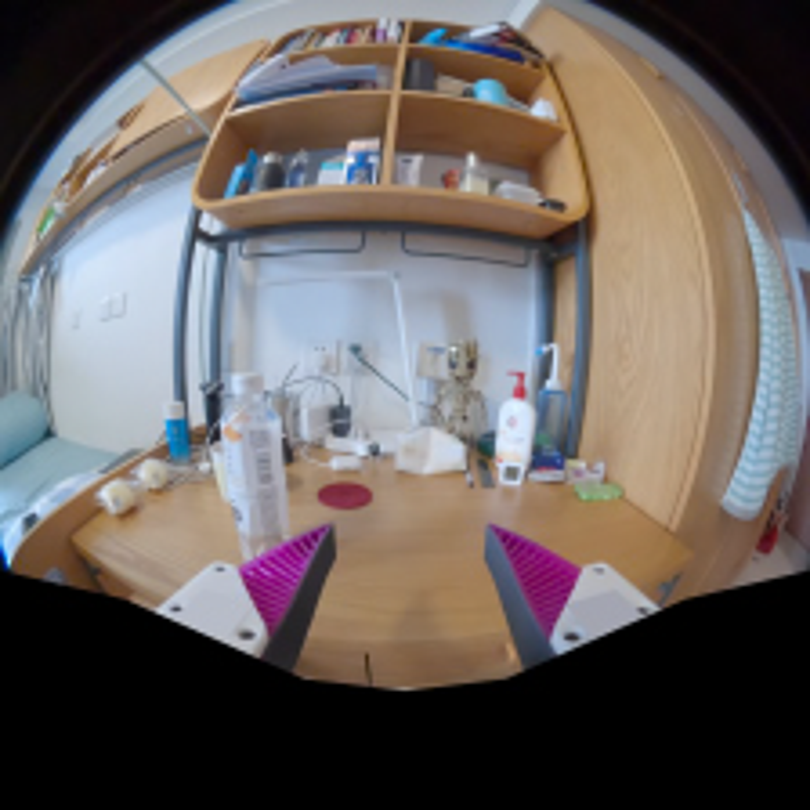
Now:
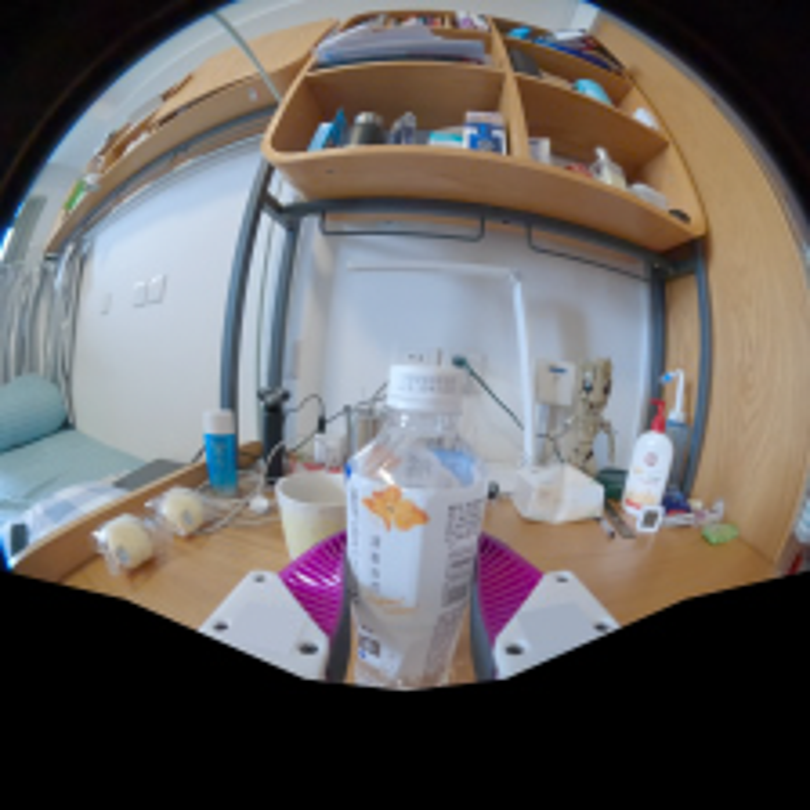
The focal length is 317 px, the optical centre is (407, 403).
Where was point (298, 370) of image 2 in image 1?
[233, 365]
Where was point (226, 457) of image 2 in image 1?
[180, 435]
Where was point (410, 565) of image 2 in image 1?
[236, 456]
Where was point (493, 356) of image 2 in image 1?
[384, 342]
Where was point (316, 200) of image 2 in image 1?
[237, 229]
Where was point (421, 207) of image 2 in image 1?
[315, 229]
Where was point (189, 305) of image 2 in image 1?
[146, 317]
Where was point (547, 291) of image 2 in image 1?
[431, 283]
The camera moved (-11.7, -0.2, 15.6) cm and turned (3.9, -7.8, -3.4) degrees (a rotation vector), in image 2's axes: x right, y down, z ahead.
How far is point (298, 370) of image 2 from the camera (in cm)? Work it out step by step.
Same point in image 1: (233, 365)
Lens distortion: too large to triangulate
Depth by eye ≈ 64.4 cm
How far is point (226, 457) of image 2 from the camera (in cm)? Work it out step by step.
Same point in image 1: (180, 435)
Lens distortion: too large to triangulate
Depth by eye ≈ 37.8 cm
